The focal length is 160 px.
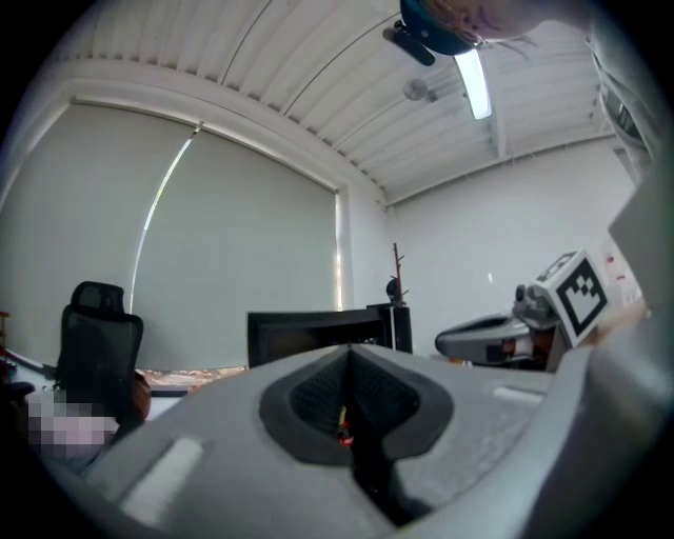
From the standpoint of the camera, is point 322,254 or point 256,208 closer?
point 256,208

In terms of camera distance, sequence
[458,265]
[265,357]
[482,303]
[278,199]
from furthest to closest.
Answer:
[458,265], [482,303], [278,199], [265,357]

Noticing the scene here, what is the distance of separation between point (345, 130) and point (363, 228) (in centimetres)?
117.1

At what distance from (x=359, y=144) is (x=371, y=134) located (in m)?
0.19

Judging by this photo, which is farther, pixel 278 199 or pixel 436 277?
pixel 436 277

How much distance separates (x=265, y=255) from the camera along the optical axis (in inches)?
47.12

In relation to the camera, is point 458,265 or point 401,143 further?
point 458,265

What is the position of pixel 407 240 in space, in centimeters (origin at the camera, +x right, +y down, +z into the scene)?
(95.9, -42.1, 227.9)

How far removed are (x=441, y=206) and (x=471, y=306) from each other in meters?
1.41

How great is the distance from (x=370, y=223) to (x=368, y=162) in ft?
2.73

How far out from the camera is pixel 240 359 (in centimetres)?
90.4

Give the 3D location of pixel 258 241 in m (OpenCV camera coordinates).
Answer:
(-0.678, -0.214, 1.168)

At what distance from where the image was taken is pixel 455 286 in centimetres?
174.9

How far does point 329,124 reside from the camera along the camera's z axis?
1325 mm

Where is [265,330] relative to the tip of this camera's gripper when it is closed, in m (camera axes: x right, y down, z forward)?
(-0.150, 0.060, 0.153)

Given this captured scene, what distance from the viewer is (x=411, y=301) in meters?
2.10

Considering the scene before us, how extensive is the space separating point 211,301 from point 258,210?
31.79 inches

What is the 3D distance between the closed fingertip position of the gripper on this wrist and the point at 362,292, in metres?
1.59

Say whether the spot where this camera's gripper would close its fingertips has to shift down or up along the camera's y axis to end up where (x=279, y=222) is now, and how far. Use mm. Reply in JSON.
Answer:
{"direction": "up", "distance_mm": 465}

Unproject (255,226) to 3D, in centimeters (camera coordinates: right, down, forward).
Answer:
(-71.3, -33.7, 116.4)

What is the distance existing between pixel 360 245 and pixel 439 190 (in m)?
1.54

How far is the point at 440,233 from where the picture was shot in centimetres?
195.6

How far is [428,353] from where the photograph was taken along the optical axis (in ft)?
5.95

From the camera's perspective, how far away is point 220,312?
882 millimetres

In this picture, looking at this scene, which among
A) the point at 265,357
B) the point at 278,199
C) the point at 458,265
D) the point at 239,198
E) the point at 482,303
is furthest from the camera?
the point at 458,265

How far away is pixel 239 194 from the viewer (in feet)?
3.58

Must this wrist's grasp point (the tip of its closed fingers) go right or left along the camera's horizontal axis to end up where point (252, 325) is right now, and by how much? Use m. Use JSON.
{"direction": "left", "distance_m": 0.170}
